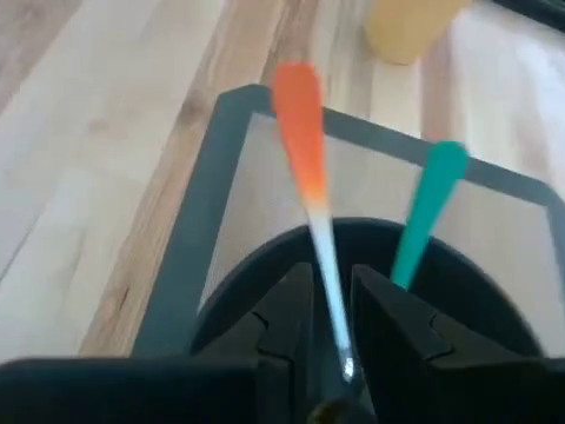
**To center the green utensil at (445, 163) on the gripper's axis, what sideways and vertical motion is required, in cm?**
right 4.9 cm; up 2.2 cm

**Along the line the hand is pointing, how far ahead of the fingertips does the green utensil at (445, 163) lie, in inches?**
2.1 in

